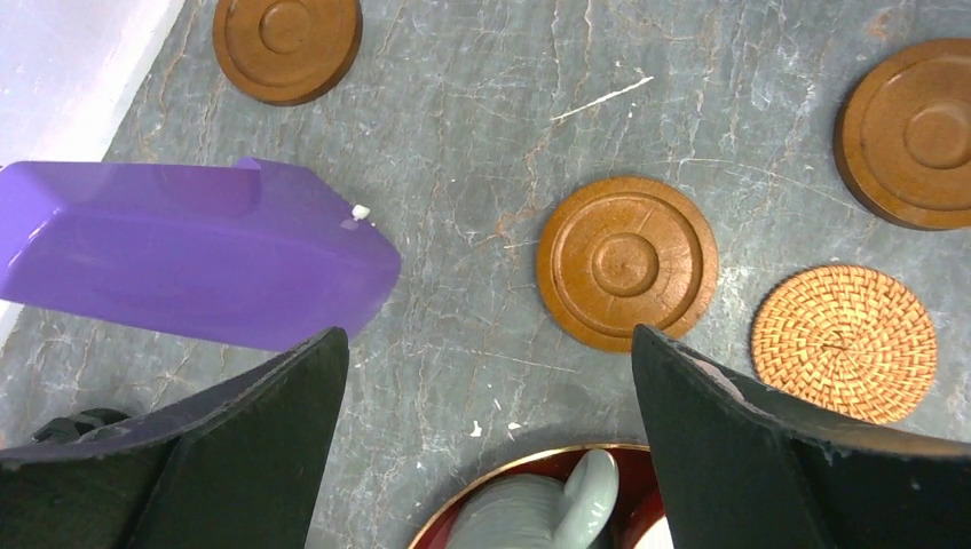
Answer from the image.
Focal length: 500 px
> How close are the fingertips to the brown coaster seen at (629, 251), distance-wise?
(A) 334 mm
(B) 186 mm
B
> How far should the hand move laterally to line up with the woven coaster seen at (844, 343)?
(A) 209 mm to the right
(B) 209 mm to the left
A
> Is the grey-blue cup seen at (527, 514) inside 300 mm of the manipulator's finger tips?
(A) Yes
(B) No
A
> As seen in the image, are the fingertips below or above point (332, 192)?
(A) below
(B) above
A
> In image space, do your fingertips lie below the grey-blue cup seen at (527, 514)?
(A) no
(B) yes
A
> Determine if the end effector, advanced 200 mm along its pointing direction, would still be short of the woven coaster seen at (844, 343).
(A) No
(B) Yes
A
